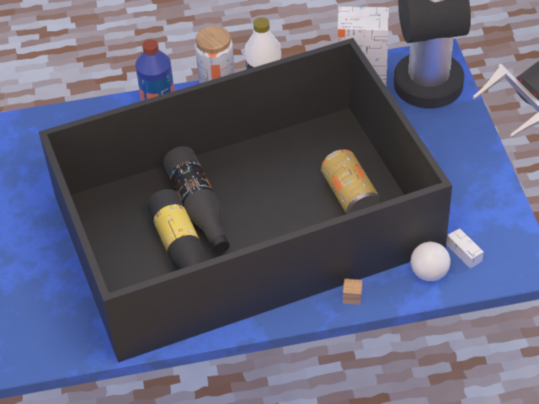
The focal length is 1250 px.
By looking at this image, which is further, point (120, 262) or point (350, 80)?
point (350, 80)

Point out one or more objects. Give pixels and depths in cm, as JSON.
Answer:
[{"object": "bottle", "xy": [196, 194], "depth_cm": 221.2}, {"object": "can", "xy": [349, 181], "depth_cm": 221.5}]

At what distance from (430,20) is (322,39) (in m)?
1.421

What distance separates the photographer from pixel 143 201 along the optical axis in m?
2.289

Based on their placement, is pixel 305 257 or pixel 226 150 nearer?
pixel 305 257

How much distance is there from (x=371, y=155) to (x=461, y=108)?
8.44 inches

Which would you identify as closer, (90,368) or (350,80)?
(90,368)

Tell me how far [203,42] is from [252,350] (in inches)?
24.52

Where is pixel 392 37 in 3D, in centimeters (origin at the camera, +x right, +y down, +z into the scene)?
(36.2, -48.3, 367.3)

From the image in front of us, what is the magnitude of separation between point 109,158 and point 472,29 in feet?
5.638

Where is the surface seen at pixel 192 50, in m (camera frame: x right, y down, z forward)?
(-0.226, -0.443, 3.670)

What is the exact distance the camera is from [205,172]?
232.9 cm

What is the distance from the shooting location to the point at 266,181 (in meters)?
2.309

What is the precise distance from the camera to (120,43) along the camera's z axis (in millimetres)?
3705

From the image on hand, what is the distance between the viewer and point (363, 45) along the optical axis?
2.353 metres

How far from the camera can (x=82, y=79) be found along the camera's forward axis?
3609mm

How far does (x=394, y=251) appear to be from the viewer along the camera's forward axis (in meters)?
2.133

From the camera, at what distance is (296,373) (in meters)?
2.919
